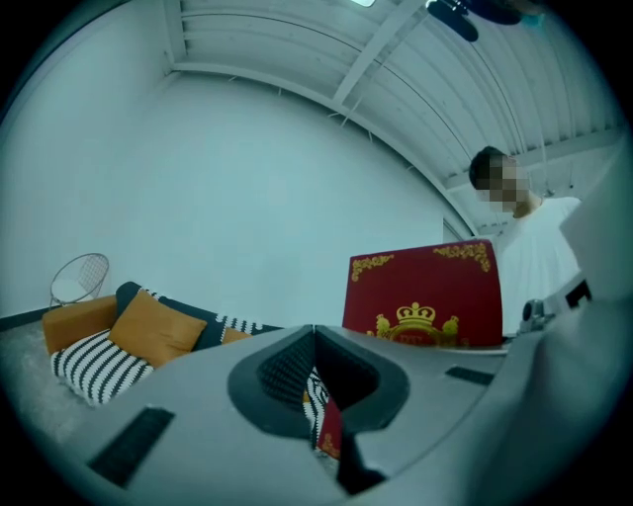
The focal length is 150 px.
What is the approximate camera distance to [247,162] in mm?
954

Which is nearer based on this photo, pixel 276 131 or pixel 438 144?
pixel 276 131

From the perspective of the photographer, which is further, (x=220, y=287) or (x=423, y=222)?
(x=423, y=222)

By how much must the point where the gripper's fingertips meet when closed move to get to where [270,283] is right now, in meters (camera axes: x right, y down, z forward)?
(-0.323, 0.148, 0.877)

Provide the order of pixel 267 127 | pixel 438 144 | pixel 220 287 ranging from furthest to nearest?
pixel 438 144 > pixel 267 127 > pixel 220 287

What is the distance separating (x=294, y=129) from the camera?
1.090 m

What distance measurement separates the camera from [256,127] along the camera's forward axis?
0.977 meters

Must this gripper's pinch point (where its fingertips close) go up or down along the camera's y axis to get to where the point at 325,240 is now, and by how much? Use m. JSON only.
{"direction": "up", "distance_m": 0.154}

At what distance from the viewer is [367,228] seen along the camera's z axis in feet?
4.217

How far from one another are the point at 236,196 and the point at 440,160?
2373mm

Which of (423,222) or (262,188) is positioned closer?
(262,188)

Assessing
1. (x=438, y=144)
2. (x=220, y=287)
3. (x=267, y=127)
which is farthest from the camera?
(x=438, y=144)

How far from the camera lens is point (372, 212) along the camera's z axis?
1.317 metres

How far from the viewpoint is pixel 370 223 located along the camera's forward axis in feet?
4.272

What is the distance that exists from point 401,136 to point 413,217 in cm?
96.1

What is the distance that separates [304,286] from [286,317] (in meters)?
0.263

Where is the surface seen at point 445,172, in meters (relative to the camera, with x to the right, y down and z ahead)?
(1.807, -1.144, 1.553)

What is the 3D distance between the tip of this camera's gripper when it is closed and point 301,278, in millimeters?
968

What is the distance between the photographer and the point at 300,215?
108.0 centimetres

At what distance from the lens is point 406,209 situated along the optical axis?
4.913ft

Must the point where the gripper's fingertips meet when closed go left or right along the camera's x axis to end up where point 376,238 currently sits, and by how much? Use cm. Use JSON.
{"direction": "right", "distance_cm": 54.2}

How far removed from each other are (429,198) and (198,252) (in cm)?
261.3

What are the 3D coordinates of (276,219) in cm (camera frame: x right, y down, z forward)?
(-28.3, -23.9, 101.9)

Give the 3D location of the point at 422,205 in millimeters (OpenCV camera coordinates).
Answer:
(1360, -626, 1631)

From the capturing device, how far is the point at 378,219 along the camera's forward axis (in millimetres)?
1338

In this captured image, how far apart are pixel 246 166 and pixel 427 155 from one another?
2061mm

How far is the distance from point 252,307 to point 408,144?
229.7cm
